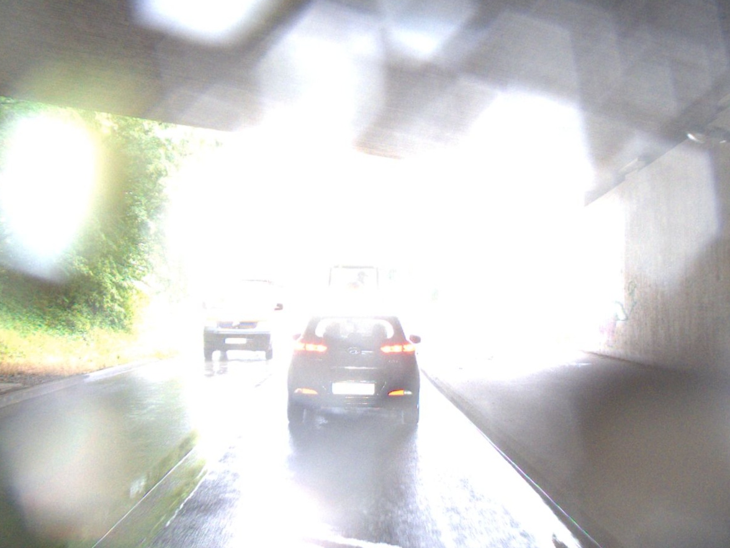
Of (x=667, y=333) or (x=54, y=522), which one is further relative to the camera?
(x=667, y=333)

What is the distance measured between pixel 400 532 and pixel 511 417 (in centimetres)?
196

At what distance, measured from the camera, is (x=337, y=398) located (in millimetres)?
12125

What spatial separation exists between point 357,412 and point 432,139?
10713 millimetres

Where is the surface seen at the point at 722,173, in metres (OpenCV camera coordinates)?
(6.28, -1.68, 17.64)

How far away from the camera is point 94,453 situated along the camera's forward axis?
1016 centimetres

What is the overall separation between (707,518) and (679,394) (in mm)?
8547

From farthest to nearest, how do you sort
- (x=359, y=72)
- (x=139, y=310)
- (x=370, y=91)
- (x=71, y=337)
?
(x=139, y=310)
(x=71, y=337)
(x=370, y=91)
(x=359, y=72)

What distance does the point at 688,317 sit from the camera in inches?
766

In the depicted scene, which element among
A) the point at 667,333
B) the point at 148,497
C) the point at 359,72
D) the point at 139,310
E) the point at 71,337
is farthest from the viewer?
the point at 139,310

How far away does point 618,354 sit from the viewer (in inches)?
960

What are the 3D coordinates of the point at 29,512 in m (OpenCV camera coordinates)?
(-2.43, 1.65, 7.24)

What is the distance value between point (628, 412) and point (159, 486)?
673cm

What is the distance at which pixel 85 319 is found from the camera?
28264mm

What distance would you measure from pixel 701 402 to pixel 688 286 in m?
6.04

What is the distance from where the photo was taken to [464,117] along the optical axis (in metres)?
19.8

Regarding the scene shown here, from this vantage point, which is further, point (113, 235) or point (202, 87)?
point (113, 235)

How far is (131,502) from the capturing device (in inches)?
303

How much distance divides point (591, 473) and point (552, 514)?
3.35 feet

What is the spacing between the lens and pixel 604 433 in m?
11.1

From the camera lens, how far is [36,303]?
28.2m

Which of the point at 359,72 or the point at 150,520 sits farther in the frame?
the point at 359,72

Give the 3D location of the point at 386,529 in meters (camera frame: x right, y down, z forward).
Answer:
(0.26, 2.89, 11.86)
